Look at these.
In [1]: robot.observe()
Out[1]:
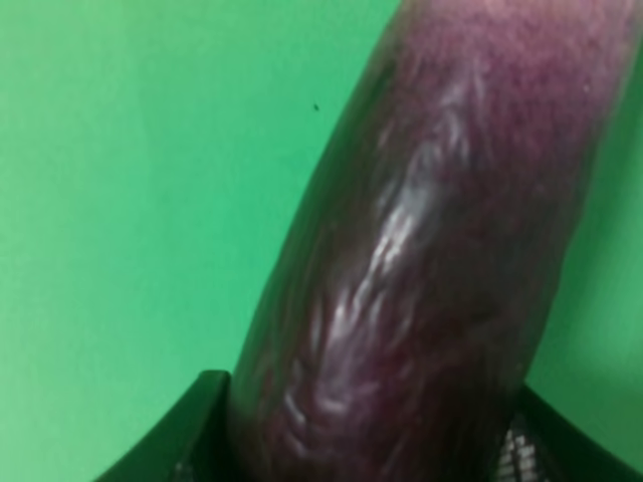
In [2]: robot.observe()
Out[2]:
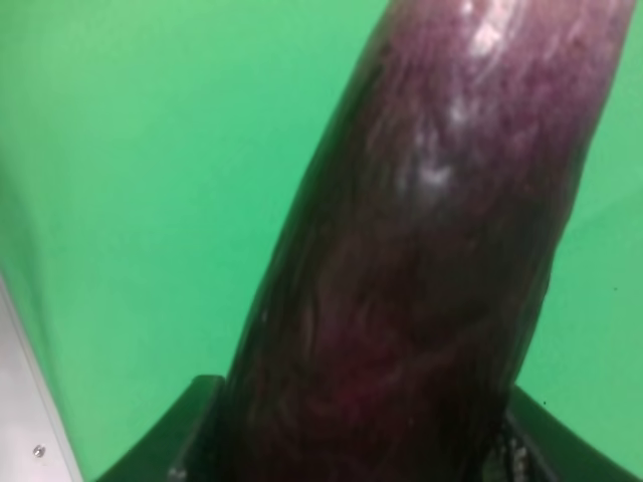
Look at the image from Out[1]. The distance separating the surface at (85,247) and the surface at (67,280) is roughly 0.4 inches.
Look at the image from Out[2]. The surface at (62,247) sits 12.2 inches from the camera.
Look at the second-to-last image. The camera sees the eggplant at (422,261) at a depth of 3.3 inches.
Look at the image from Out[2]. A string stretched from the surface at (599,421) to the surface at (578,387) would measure 0.8 inches.
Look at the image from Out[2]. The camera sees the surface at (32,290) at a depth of 12.1 inches.
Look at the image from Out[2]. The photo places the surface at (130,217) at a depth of 12.3 inches.
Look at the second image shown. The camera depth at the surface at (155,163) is 12.4 inches.
